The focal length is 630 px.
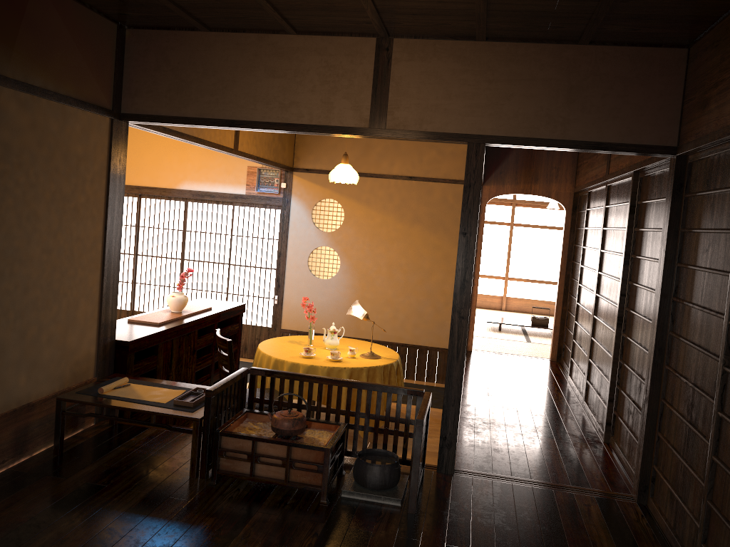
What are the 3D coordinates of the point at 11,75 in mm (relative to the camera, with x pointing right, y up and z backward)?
(-1777, 907, -3180)

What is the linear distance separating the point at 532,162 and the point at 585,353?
2.60 metres

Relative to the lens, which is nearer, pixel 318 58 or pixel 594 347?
pixel 318 58

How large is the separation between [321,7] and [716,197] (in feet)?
7.29

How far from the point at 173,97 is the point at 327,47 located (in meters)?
1.05

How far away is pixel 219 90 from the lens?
400 cm

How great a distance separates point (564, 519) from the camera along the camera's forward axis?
3.36m

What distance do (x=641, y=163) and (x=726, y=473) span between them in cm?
236

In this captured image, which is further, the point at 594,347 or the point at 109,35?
the point at 594,347

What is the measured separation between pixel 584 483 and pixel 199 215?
312 inches

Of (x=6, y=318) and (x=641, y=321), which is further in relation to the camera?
(x=641, y=321)

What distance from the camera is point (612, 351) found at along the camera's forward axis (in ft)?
15.3

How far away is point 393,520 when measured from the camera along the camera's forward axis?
3.18 meters

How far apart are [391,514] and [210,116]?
260 cm

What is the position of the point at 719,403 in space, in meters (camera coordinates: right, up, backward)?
(1.49, -0.62, -2.65)

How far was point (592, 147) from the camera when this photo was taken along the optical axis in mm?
3608

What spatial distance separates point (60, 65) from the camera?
139 inches

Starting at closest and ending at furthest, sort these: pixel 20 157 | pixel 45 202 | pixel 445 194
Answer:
1. pixel 20 157
2. pixel 45 202
3. pixel 445 194

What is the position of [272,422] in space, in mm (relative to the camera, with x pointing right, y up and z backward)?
(-509, -920, -3484)

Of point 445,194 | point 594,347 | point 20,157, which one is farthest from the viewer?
point 445,194

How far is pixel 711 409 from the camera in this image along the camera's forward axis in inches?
113

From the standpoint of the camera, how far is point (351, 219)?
7.84 metres

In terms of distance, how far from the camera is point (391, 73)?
150 inches
